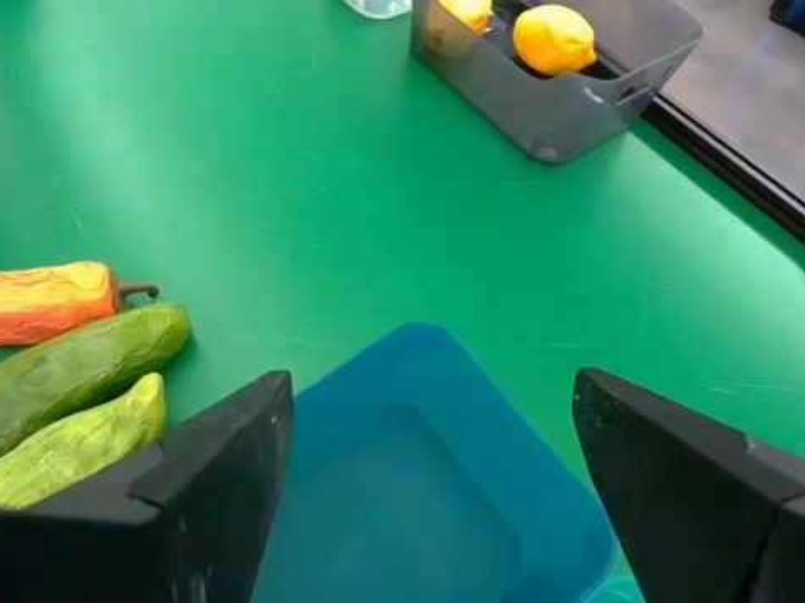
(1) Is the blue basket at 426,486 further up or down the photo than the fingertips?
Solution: down
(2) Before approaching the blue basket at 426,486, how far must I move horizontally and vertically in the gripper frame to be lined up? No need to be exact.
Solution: right 8 millimeters / down 133 millimeters
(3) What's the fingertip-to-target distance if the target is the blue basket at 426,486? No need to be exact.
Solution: 189 millimeters
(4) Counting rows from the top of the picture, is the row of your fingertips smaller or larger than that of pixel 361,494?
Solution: smaller
